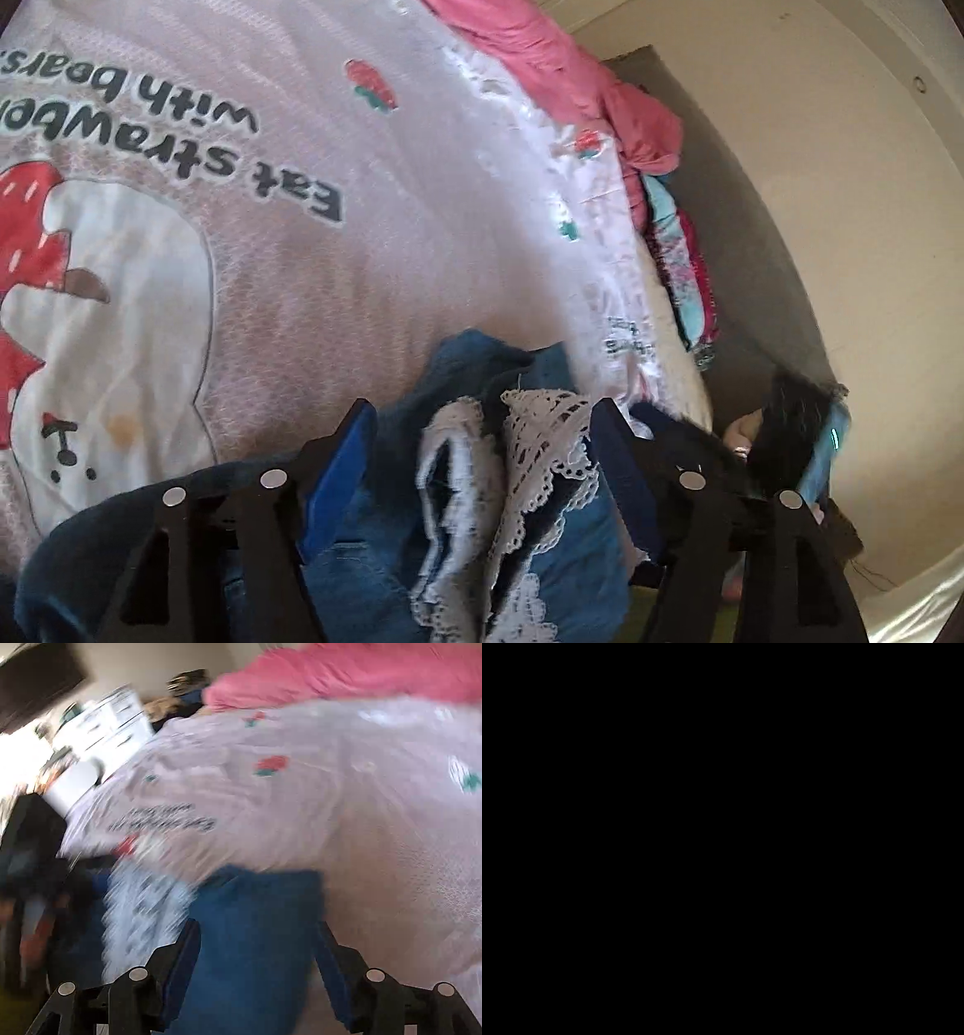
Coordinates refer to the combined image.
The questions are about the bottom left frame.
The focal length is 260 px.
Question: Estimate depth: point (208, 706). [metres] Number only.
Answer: 0.937

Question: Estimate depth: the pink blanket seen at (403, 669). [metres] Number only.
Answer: 0.449

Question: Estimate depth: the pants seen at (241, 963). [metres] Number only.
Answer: 0.157

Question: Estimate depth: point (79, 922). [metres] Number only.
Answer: 0.247

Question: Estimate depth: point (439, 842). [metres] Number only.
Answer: 0.183

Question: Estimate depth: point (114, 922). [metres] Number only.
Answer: 0.210

